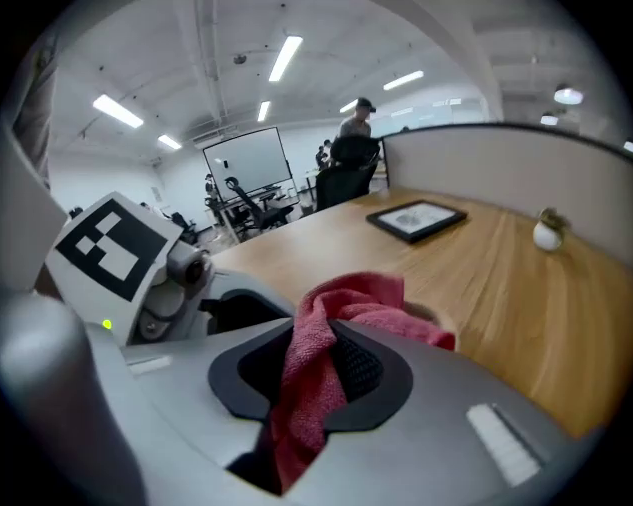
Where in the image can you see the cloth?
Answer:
<328, 336>
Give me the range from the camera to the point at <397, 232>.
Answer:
about 276 millimeters
